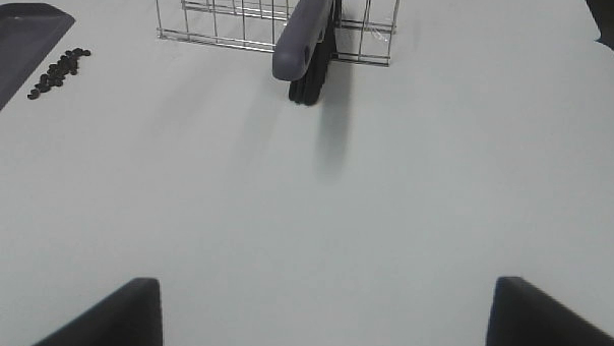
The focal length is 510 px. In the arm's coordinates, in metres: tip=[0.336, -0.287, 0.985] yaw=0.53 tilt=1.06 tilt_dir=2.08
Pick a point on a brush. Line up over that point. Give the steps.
Brush: pixel (307, 19)
Spot straight below the gripper: below the picture
Gap right in the picture ≈ -0.004 m
Gap up in the picture ≈ 0.348 m
Picture right, in the arm's axes = (cos(yaw), sin(yaw)) = (cos(0.53), sin(0.53)) = (0.863, 0.506)
Picture up, in the arm's axes = (-sin(yaw), cos(yaw)) = (-0.506, 0.863)
Move = gap right × picture right + gap up × picture up = -0.004 × (0.863, 0.506) + 0.348 × (-0.506, 0.863) = (-0.180, 0.298) m
Target = tip + move = (0.336, -0.287) + (-0.180, 0.298) = (0.156, 0.011) m
Length of the move = √((-0.180)² + 0.298²) = 0.348 m
Already lined up (within 0.02 m)? 0.348 ≥ 0.02, so no
